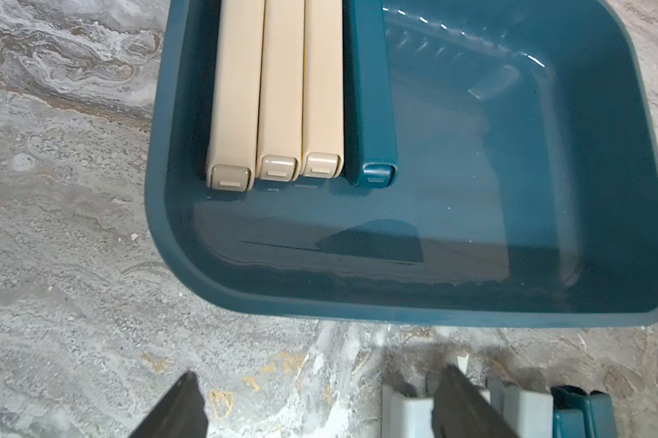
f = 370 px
* **the storage box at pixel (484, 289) distance from fingertips:** 21.3 cm
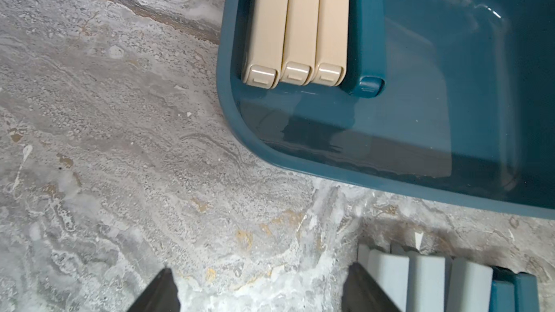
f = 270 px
* **the storage box at pixel (469, 62) distance from fingertips:** 32.4 cm
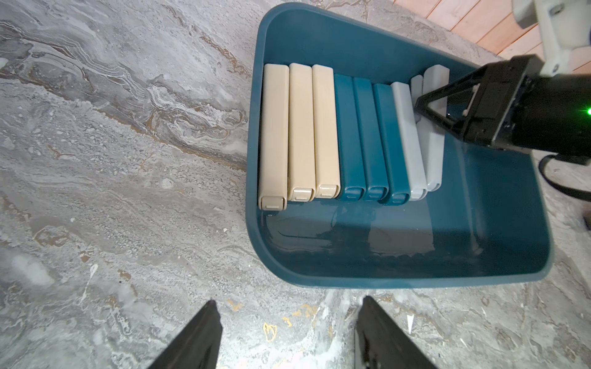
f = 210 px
* **the single storage box at pixel (416, 256) distance from fingertips:** 22.6 cm
